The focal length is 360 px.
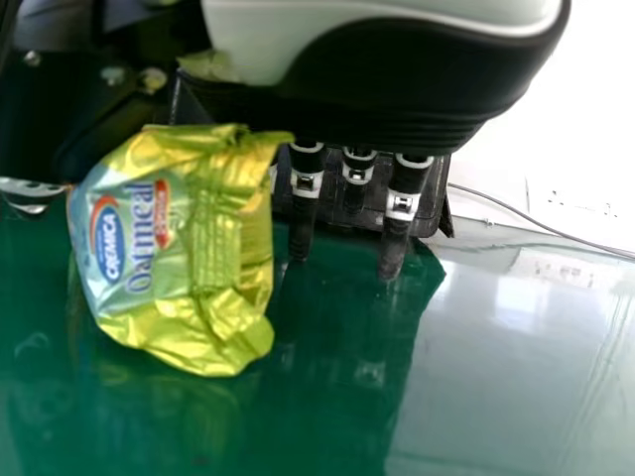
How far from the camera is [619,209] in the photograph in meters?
0.67

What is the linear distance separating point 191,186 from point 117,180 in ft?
0.05

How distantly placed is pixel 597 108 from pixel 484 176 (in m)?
0.34

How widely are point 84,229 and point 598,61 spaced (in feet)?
3.23

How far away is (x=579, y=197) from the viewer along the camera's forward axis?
683mm

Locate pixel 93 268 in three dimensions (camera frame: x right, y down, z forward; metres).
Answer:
(-0.052, 0.012, 0.069)

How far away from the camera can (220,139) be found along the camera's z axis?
0.07m

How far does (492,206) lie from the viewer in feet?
2.30

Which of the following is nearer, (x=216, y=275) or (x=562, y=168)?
(x=216, y=275)

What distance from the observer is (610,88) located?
2.188ft

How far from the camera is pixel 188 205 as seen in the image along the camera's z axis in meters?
0.07

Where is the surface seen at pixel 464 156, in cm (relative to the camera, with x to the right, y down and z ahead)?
(27.4, -11.9, 70.7)

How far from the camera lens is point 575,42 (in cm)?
67.0

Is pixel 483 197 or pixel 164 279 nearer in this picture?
pixel 164 279

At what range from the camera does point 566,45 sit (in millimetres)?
674

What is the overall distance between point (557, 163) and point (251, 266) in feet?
2.62

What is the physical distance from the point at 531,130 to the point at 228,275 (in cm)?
78.6

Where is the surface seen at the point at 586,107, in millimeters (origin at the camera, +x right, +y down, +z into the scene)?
(583, -243, 677)

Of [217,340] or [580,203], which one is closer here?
[217,340]

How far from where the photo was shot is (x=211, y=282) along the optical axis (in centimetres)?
7.7

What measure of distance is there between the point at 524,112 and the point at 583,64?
0.22 m
